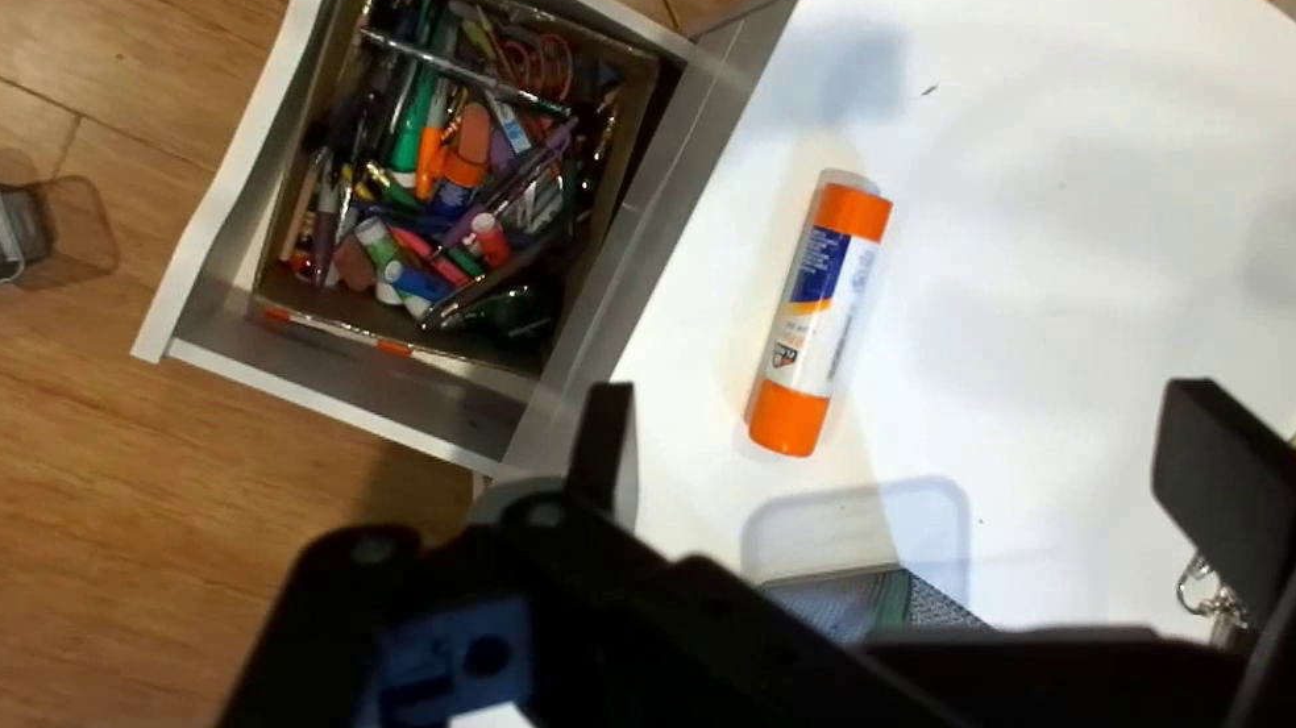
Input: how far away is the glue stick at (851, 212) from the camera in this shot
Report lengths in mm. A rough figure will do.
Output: about 368 mm
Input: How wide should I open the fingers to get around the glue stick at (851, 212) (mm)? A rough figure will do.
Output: about 29 mm
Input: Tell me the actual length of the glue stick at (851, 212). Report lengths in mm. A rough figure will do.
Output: about 106 mm
